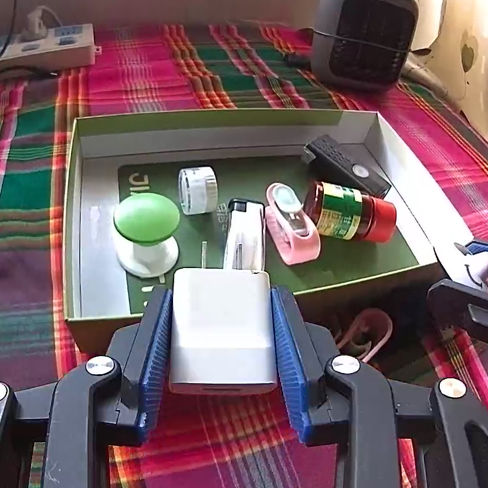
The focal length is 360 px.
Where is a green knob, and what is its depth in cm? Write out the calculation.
Location: (145, 219)
Opposite edges: (116, 208), (176, 228)
Size in the image = √((176 − 116)² + (228 − 208)²) = 63 px
Actual size ≈ 3.2 cm
Distance from the camera = focal length × actual size ÷ size in the image = 360 × 3.2 ÷ 63 = 18.3 cm
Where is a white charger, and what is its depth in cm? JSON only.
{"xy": [223, 327], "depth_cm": 10.5}
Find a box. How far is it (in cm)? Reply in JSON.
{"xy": [119, 155], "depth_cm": 25.1}
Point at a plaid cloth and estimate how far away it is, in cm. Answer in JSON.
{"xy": [213, 483], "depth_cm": 12.1}
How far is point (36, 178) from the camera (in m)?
0.23
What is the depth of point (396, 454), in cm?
4.8
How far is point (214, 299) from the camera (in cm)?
11.1
